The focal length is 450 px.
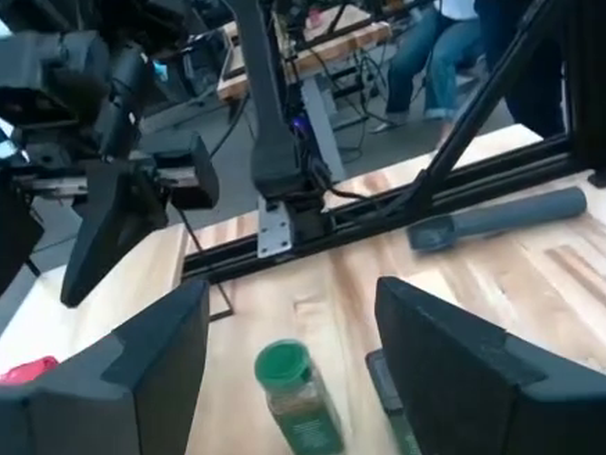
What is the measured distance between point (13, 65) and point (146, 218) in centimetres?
10.7

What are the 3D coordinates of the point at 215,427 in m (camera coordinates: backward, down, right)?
(-0.450, 0.203, -0.089)

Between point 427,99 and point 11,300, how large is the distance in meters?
2.962

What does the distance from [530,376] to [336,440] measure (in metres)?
0.346

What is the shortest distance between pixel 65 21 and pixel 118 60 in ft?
0.141

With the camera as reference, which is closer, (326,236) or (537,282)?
(537,282)

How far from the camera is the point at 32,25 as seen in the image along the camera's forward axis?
0.844 feet

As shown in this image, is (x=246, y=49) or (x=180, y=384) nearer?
(x=180, y=384)

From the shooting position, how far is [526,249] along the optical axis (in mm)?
525

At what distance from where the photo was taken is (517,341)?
0.076 m

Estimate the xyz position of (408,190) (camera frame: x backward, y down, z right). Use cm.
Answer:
(-62.4, -5.0, 14.0)

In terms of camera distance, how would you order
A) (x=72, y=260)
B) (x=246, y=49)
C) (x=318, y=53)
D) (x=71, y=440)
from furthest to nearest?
(x=318, y=53)
(x=246, y=49)
(x=72, y=260)
(x=71, y=440)

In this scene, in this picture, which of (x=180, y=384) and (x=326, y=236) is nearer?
(x=180, y=384)

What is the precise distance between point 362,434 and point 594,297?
25.2 cm

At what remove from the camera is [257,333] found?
0.548m

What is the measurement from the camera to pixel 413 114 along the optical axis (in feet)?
9.748

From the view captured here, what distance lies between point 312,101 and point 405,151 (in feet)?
2.305

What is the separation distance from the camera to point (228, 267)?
26.00 inches

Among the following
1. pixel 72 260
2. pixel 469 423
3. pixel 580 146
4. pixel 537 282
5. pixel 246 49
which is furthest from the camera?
pixel 580 146

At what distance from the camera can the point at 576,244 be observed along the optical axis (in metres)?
0.508

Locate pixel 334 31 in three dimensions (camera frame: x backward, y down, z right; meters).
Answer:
(-2.098, -0.913, 0.143)

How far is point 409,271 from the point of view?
556 millimetres

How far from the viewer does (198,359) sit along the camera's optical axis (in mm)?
92
